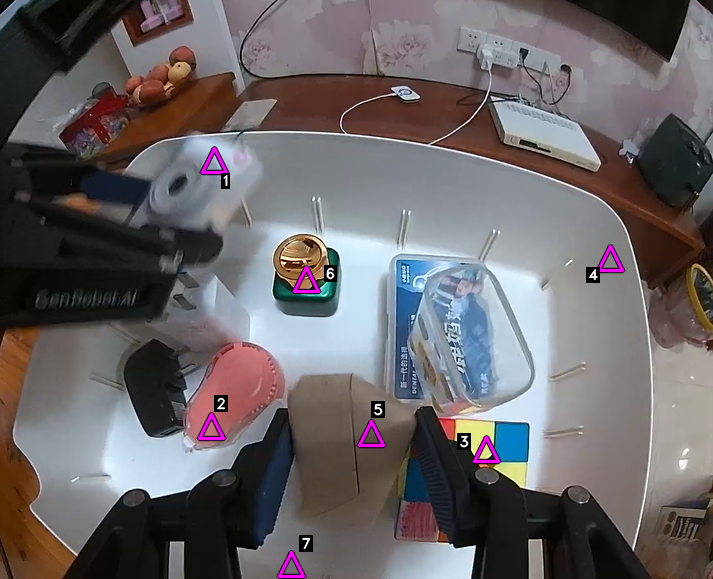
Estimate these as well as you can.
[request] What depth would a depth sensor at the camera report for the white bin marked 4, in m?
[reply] around 0.136 m
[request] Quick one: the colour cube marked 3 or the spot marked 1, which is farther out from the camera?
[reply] the spot marked 1
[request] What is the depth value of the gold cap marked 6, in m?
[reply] around 0.173 m
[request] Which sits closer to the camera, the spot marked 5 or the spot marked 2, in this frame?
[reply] the spot marked 5
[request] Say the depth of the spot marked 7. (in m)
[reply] around 0.125 m
